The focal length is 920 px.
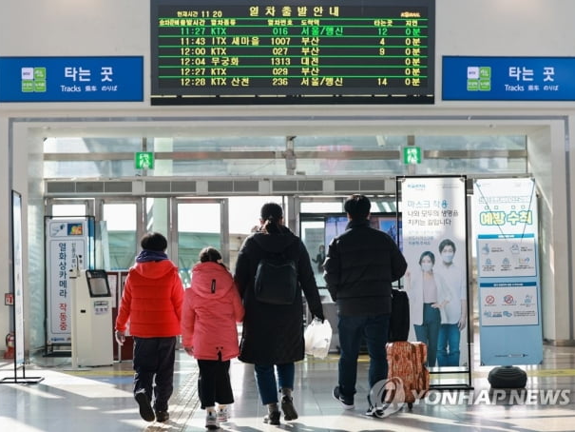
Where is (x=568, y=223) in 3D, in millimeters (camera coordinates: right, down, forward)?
(3783, 96, 12397)

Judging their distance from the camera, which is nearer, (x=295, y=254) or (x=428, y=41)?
(x=295, y=254)

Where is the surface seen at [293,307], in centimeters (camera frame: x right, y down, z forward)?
(4, 65, 652)

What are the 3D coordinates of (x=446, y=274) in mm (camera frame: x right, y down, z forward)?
(1352, 498, 7852)

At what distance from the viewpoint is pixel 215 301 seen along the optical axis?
6.47 m

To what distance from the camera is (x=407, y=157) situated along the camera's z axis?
13.1 meters

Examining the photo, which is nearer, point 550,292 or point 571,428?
point 571,428

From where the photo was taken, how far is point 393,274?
273 inches

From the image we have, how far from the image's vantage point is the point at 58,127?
39.1 ft

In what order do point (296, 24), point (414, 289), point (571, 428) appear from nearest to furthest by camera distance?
point (571, 428)
point (414, 289)
point (296, 24)

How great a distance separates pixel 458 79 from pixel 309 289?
5.90 metres

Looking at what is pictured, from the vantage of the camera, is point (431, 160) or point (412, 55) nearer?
point (412, 55)

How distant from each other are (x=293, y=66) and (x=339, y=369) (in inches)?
202

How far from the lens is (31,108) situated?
1166cm

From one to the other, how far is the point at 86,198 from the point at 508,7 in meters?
6.39

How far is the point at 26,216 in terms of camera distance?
471 inches

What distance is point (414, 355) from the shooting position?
7.32 m

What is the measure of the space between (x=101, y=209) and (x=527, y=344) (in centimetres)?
718

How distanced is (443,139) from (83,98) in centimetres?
521

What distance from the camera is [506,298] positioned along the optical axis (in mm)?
8097

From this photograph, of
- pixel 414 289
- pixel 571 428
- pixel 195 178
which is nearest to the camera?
pixel 571 428

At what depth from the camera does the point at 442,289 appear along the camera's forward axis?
25.7 ft

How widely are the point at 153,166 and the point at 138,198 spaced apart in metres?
0.50
